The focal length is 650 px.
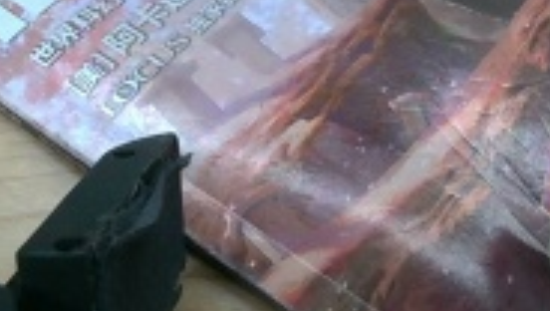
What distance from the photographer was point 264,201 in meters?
0.120

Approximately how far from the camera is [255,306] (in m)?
0.127

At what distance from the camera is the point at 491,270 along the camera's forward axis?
10.9 centimetres

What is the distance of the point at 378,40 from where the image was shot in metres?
0.151

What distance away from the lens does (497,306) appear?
104 millimetres

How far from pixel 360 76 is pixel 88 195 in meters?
0.077

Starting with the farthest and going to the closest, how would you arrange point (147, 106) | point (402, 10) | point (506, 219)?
point (402, 10) > point (147, 106) > point (506, 219)

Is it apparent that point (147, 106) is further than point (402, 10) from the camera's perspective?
No

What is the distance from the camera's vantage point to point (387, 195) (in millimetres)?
121

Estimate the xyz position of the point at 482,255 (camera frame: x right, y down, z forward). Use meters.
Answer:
(0.036, 0.017, 0.111)

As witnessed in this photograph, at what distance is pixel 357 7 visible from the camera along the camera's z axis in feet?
0.520

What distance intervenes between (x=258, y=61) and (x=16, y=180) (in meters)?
0.062

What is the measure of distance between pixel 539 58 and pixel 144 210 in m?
0.104

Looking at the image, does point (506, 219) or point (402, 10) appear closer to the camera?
point (506, 219)

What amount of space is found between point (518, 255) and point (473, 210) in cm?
1.2

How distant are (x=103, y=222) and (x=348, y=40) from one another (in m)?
0.091

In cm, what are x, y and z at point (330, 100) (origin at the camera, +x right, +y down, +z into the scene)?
(1.2, -1.2, 13.8)

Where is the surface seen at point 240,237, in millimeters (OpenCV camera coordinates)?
(-6, 14, 115)

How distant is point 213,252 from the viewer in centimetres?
11.5

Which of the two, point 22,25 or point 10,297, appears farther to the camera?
point 22,25

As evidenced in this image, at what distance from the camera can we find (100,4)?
159mm

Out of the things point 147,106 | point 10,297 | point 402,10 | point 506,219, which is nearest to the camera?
point 10,297

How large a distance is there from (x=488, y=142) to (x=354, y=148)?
0.091 feet
